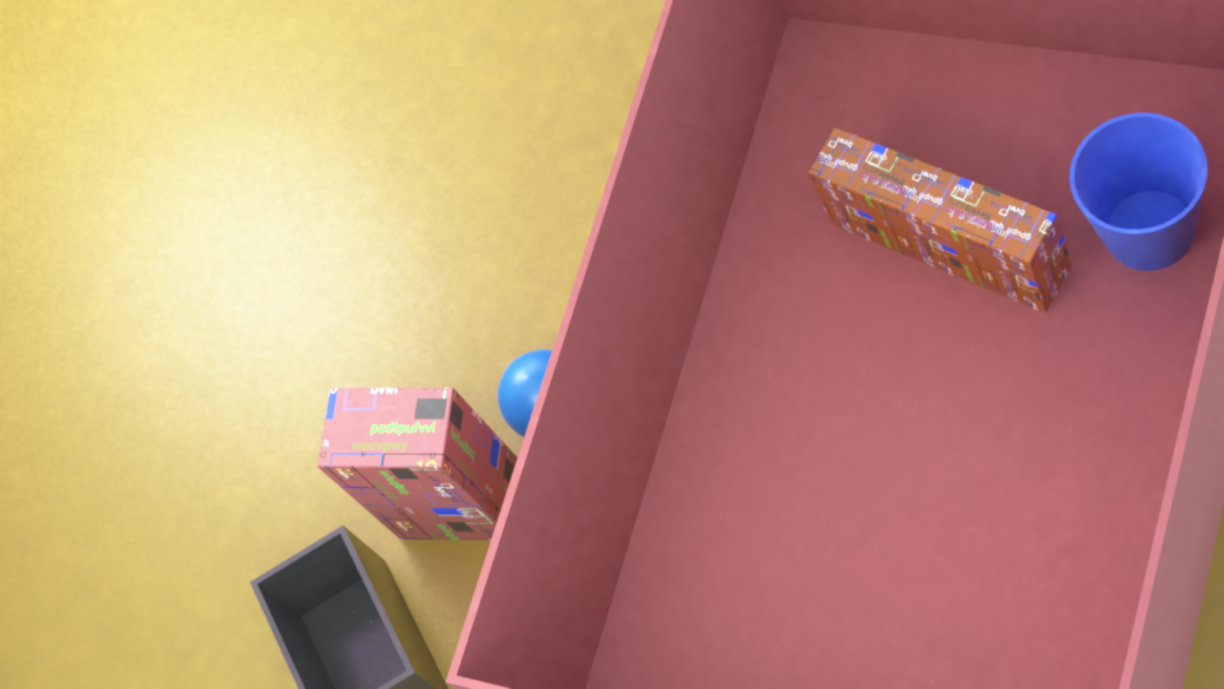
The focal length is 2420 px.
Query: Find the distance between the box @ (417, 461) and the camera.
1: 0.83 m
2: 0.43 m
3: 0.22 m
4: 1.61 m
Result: 4: 1.61 m
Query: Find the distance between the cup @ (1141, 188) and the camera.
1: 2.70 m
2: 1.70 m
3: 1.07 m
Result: 2: 1.70 m
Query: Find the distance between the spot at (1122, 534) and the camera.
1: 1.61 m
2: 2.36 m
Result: 1: 1.61 m
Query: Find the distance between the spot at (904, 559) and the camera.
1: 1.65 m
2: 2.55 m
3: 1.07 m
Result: 1: 1.65 m
